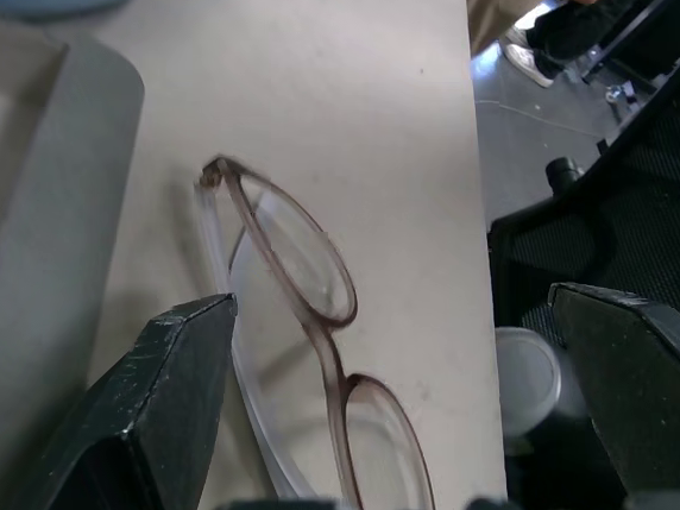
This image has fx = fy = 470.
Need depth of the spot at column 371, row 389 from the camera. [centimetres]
14.3 centimetres
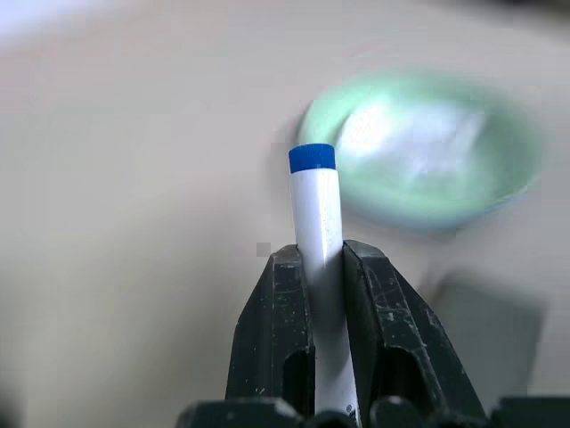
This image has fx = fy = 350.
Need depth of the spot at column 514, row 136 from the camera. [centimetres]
30.1 centimetres
